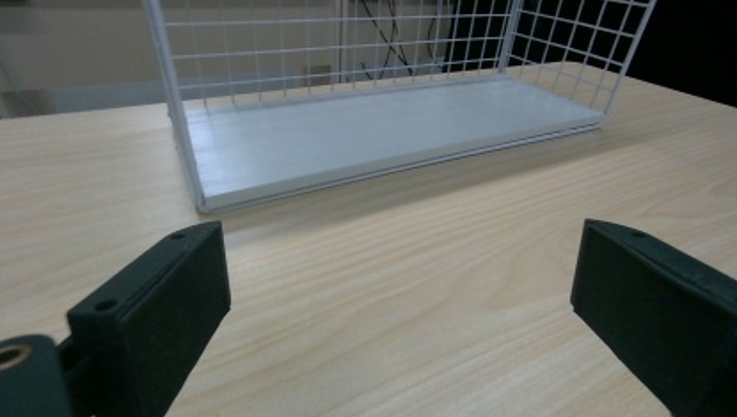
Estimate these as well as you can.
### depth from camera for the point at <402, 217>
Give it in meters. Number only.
0.252

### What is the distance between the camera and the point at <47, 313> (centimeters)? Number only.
17.5

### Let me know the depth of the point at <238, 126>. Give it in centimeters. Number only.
33.1

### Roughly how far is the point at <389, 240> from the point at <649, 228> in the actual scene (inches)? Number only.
7.0

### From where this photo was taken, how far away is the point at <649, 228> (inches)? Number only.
10.1

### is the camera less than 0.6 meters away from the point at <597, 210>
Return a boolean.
True

